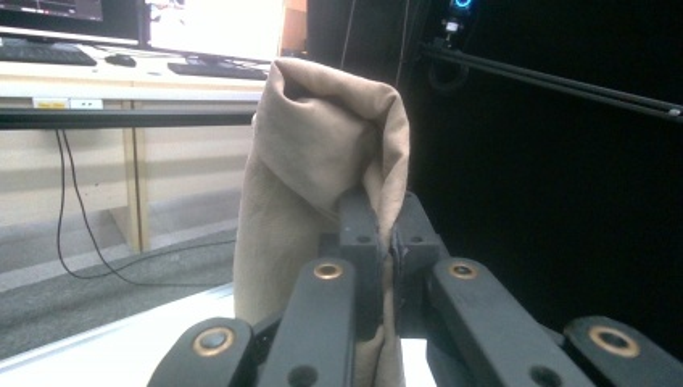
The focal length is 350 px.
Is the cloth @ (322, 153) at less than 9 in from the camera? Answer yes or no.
yes
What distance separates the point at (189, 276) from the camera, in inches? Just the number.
56.3
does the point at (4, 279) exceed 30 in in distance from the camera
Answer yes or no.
yes
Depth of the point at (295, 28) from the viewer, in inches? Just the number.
83.4
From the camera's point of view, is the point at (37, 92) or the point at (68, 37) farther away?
point at (68, 37)
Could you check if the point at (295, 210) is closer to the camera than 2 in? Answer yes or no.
no
